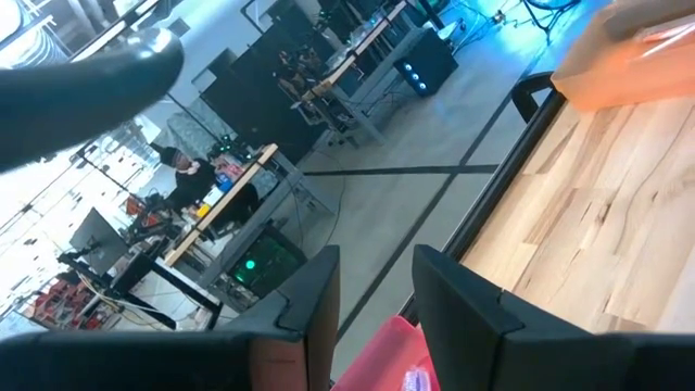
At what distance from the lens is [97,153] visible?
3155 mm

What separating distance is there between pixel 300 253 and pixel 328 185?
1071mm

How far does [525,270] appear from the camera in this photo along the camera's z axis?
40.1 centimetres

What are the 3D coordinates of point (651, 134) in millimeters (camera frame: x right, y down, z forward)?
(355, -76, 409)

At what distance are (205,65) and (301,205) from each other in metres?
1.742

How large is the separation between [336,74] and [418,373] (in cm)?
320.6

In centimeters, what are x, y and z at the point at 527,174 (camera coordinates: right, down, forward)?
(25.9, -3.6, 51.1)

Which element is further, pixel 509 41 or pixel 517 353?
pixel 509 41

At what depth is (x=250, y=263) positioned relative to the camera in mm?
2780

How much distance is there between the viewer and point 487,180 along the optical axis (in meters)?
2.021

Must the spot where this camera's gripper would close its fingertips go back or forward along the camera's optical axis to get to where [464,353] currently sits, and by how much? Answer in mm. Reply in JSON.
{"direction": "back", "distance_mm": 38}

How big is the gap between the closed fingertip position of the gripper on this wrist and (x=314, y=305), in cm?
4.7

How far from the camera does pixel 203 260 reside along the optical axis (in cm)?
275.6

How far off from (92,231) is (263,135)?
1827mm

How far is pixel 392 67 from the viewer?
12.034 ft

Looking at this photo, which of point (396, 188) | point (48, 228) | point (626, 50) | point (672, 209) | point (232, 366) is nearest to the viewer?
point (232, 366)

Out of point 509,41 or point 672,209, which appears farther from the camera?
point 509,41

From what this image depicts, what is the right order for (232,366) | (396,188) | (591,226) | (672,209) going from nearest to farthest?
(232,366), (672,209), (591,226), (396,188)

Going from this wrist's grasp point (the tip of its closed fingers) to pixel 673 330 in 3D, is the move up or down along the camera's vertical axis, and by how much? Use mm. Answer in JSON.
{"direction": "down", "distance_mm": 83}

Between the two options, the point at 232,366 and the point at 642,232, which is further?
the point at 642,232

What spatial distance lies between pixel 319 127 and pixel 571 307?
3710 millimetres

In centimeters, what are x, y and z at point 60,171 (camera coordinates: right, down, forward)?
(-257.7, -24.8, 309.6)

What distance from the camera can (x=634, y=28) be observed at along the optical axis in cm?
54.4

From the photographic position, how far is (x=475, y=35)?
4.036 m

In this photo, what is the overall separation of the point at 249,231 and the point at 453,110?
1.979 metres

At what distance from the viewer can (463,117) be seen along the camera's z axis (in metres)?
2.785

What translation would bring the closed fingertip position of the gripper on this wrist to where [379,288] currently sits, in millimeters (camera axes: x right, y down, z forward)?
(160, 492, 1902)
